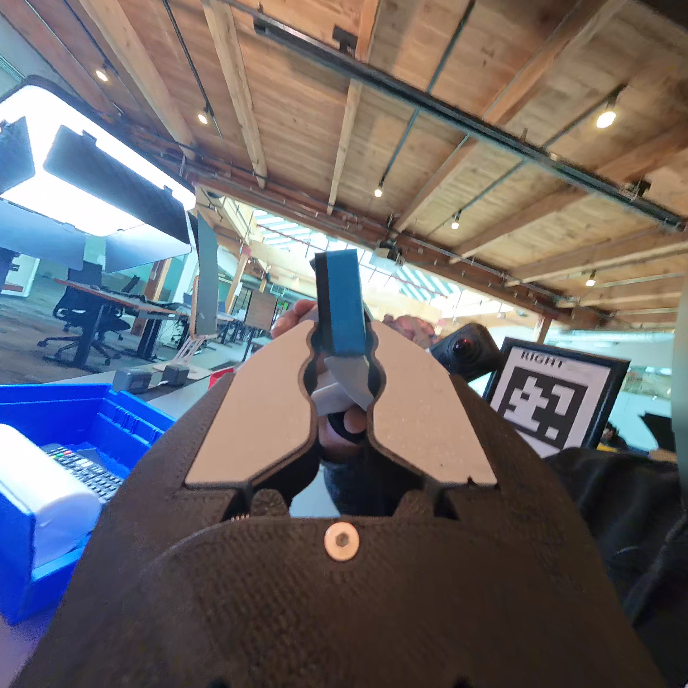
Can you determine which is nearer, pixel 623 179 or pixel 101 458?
pixel 101 458

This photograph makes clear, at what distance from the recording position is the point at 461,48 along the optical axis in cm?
218.0

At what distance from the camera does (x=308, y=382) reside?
0.324 feet

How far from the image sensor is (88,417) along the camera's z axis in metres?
0.486

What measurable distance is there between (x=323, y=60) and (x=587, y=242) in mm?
4014

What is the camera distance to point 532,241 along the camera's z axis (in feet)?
14.343

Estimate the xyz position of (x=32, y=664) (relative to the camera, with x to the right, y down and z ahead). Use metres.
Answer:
(-0.044, 0.045, 0.040)

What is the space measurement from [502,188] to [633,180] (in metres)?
1.270

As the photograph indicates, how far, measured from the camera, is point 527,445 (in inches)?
2.83

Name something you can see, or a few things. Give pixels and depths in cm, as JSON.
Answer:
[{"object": "blue block", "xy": [344, 303], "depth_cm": 13.1}]

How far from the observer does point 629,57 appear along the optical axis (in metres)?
1.895

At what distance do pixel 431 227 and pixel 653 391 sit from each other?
4.270 m

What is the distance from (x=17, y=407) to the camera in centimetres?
40.2

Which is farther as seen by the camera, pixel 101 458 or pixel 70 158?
pixel 101 458

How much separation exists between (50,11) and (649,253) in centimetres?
715.8

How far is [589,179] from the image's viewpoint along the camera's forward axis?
242.1cm

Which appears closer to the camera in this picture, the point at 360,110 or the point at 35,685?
the point at 35,685

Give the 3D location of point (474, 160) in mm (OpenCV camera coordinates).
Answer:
(1452, -2047, 3217)
